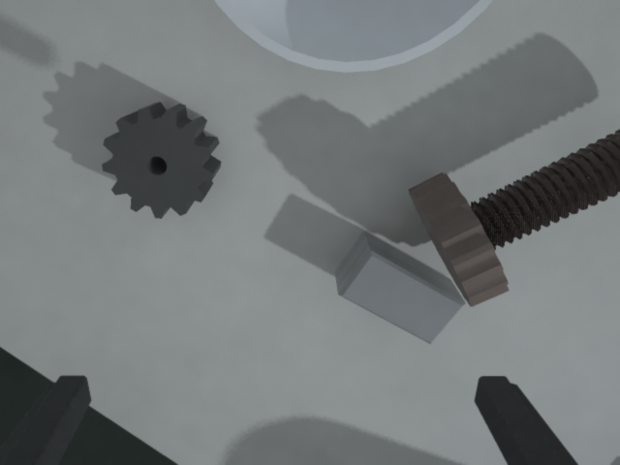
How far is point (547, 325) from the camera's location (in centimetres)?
21.9

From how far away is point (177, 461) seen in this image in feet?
0.813

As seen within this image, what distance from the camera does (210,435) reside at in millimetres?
241

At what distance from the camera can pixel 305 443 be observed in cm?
24.4

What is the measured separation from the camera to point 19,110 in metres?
0.178

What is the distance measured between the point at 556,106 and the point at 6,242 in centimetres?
23.2

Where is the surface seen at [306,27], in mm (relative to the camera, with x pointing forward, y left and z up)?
(155, 1, 67)

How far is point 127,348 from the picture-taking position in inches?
8.68

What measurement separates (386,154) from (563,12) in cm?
7.6

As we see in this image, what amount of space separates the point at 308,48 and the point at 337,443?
19.2 cm

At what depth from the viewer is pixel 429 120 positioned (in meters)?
0.184

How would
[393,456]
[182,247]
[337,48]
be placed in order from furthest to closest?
[393,456]
[182,247]
[337,48]

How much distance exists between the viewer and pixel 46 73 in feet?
0.569

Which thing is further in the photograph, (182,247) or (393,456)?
(393,456)

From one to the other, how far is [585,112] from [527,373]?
11.9 centimetres

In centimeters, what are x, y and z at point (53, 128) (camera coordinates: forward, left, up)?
(18.1, 10.2, 4.1)

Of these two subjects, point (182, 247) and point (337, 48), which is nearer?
point (337, 48)
